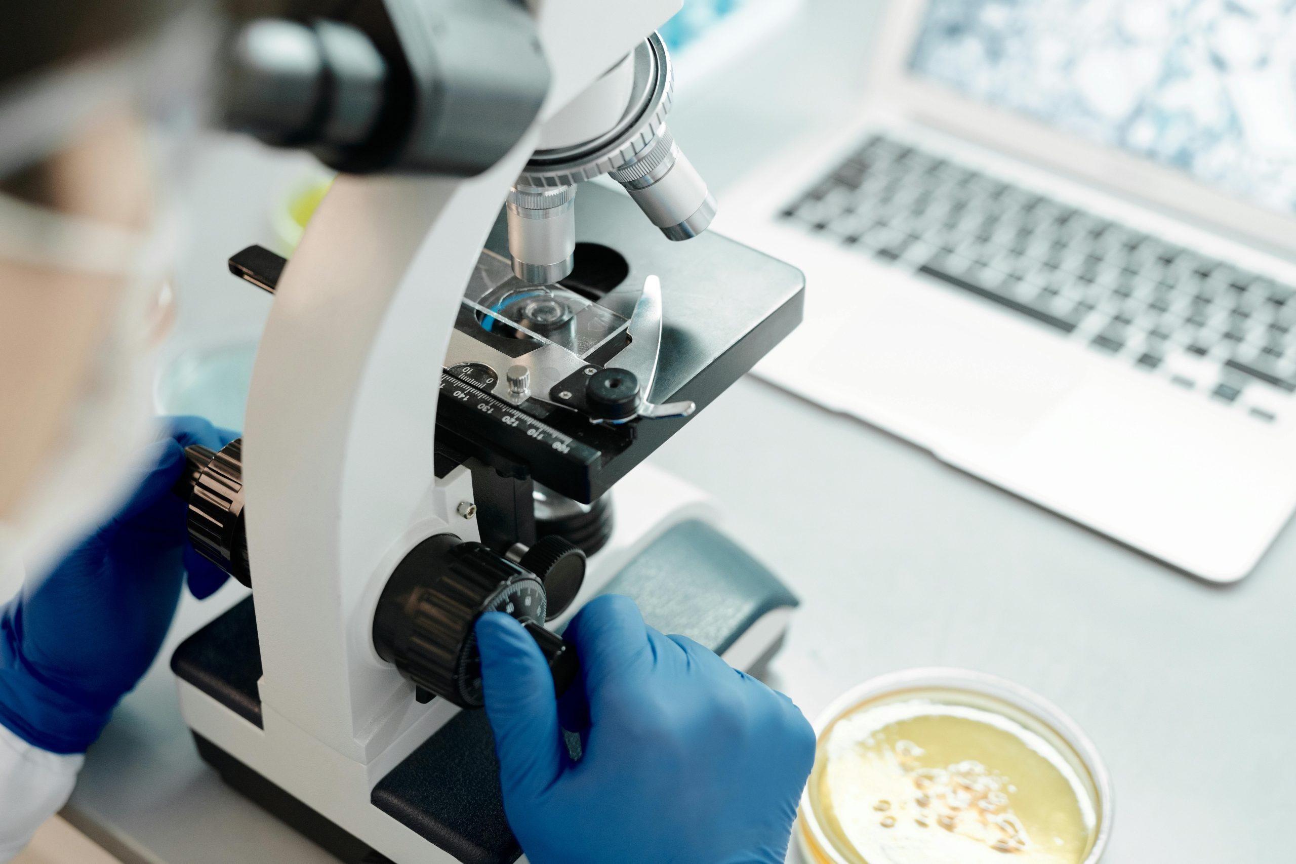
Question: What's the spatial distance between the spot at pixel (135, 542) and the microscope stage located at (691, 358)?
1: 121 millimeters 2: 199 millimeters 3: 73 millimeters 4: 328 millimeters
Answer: 2

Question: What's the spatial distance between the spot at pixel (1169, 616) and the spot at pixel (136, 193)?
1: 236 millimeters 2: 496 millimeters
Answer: 2

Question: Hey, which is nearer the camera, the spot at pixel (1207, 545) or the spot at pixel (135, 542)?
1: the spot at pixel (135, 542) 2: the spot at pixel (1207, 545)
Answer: 1

